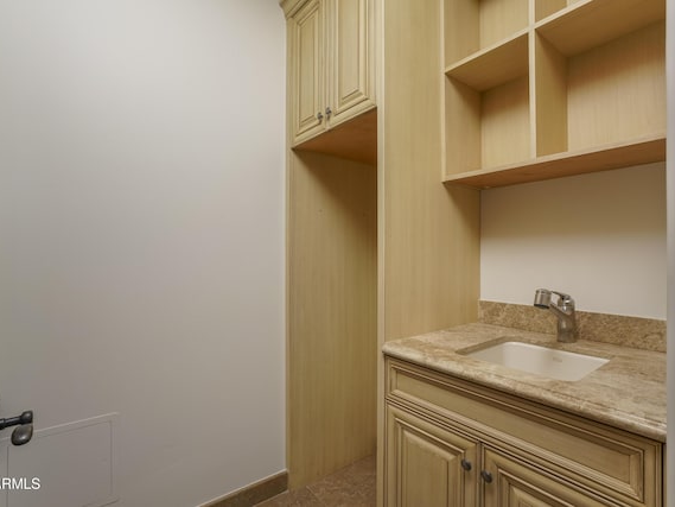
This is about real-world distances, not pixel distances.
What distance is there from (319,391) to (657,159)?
5.64ft

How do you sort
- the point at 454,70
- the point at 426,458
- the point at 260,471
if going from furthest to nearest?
1. the point at 260,471
2. the point at 454,70
3. the point at 426,458

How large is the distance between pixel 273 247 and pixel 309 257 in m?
0.19

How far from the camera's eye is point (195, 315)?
4.87 feet

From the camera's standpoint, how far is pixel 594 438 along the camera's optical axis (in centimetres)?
77

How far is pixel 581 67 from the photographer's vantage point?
1266mm

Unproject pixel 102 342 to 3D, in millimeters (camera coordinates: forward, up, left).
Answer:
(1284, -340, 898)

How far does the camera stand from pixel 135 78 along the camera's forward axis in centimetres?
134

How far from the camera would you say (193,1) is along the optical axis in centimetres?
147

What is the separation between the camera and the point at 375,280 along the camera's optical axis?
2096 millimetres

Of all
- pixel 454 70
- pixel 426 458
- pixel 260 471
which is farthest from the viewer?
pixel 260 471

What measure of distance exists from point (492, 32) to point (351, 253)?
4.04ft

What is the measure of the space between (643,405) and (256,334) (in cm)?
142

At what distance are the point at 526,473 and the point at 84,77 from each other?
190 cm

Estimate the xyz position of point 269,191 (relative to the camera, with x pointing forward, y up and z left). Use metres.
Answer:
(1.70, 0.31, 0.34)

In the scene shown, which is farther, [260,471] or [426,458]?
[260,471]

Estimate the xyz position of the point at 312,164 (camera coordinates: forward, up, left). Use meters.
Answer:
(1.81, 0.48, 0.13)

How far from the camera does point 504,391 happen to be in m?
0.91

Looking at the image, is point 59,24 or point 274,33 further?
point 274,33

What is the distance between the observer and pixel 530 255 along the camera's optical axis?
1.45 meters

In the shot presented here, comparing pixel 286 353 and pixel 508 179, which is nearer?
pixel 508 179

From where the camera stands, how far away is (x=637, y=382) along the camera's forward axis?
2.85ft

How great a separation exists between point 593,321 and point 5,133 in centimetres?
217
